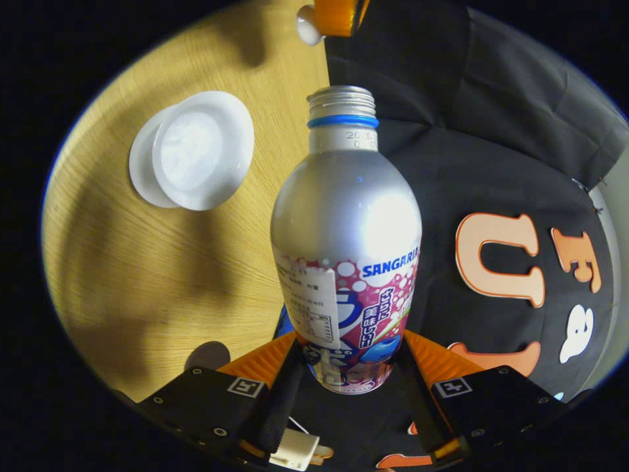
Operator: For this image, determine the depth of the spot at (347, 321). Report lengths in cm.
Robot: Looks like 8.1 centimeters.
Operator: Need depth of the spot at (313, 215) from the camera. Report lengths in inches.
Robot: I'd estimate 2.9 inches.
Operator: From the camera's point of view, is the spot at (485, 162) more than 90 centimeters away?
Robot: No.
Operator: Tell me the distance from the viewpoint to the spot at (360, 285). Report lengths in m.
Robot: It's about 0.074 meters away.
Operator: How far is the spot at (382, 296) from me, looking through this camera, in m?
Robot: Its depth is about 0.077 meters.
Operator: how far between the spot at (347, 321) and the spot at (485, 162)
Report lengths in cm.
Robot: 64.7 centimeters or so.
